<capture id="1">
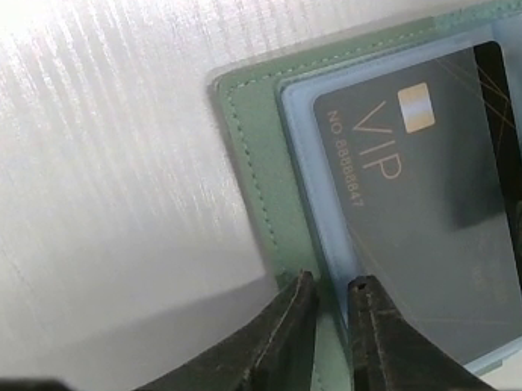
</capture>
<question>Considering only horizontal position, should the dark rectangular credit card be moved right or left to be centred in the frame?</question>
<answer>left</answer>
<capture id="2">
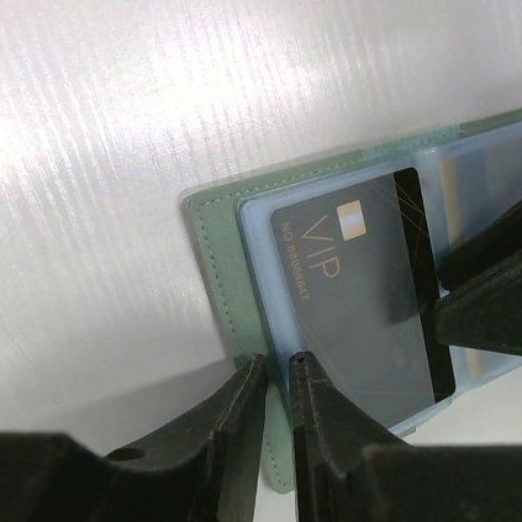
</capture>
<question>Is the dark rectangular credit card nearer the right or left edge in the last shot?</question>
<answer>right</answer>
